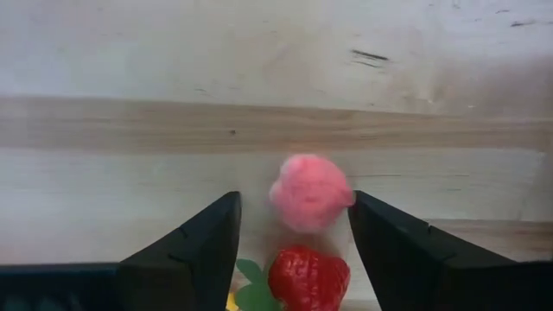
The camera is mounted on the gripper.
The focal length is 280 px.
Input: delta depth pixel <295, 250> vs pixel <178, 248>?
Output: 43 mm
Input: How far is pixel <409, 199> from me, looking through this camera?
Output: 114 mm
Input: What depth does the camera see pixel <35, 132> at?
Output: 96 mm
